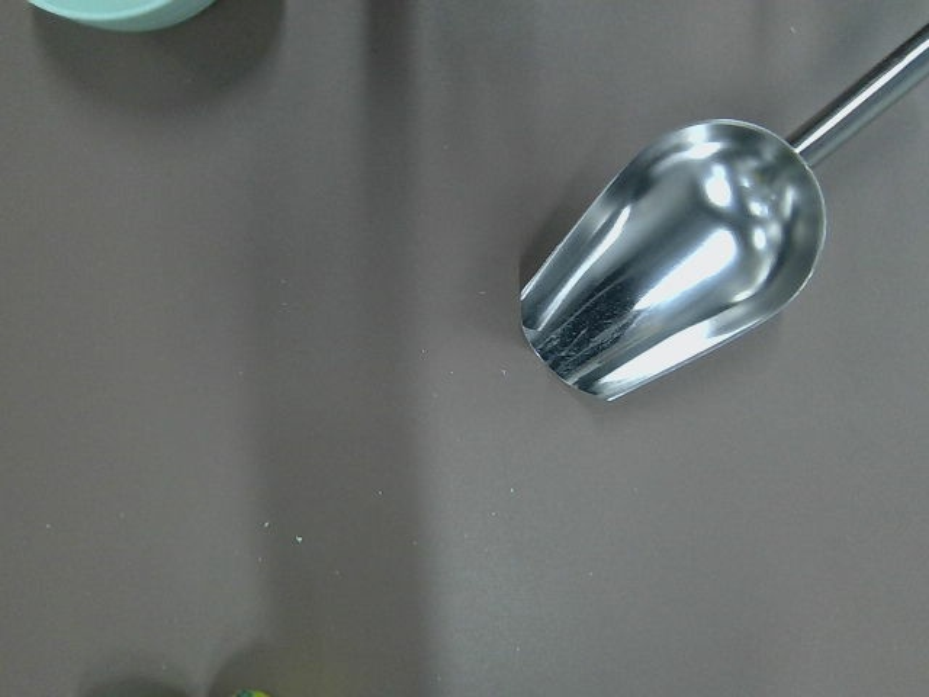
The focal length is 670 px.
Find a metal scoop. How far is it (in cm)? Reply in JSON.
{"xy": [674, 254], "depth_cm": 32.2}
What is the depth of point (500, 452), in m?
0.356
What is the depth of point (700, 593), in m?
0.356
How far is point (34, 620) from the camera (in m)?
0.375
